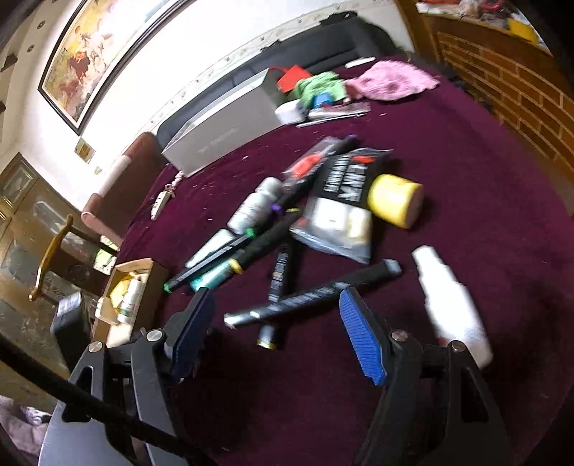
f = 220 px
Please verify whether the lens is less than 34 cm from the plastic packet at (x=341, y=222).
yes
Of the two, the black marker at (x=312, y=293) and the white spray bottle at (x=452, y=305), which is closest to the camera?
the white spray bottle
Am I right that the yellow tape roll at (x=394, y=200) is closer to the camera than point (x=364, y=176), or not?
yes
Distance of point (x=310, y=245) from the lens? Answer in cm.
19.9 cm
